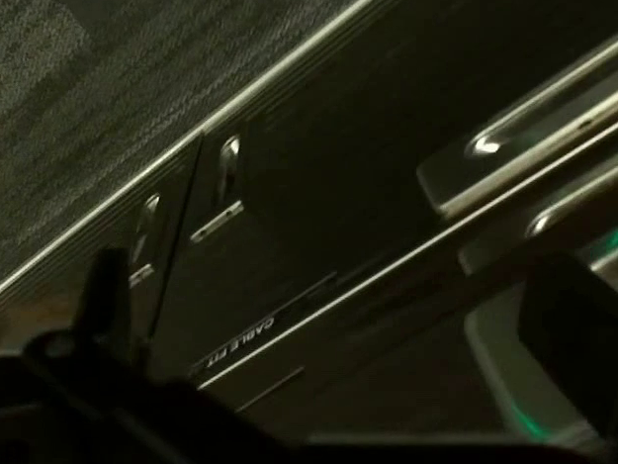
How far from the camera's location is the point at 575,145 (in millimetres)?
316

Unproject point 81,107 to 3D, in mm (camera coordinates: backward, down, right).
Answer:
(-1060, -189, -342)

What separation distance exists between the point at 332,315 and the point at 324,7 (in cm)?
77.4

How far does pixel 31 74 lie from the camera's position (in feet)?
3.384

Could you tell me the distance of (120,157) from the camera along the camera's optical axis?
1.097 m

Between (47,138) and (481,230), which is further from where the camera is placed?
(47,138)

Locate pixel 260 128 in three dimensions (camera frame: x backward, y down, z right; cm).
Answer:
(-71.8, -10.3, -4.9)

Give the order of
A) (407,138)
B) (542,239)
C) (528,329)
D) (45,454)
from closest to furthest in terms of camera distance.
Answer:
(45,454)
(528,329)
(542,239)
(407,138)

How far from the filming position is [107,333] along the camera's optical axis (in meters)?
0.121

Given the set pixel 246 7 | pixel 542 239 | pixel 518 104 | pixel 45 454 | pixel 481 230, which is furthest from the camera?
pixel 246 7

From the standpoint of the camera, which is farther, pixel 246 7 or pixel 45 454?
pixel 246 7

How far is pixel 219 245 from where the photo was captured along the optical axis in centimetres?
52.3

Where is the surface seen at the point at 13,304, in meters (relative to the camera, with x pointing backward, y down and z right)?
(-0.828, 0.087, -0.353)

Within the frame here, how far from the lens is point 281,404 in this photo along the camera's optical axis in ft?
1.031

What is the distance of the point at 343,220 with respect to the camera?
0.420m

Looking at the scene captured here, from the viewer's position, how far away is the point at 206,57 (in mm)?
1045

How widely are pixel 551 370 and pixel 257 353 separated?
0.706 ft

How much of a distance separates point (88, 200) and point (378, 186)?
803 millimetres

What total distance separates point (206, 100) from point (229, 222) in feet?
1.827

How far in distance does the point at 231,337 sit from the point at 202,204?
0.906 ft

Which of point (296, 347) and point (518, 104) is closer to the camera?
point (296, 347)

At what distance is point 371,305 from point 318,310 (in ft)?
0.109

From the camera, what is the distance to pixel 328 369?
31.4 cm
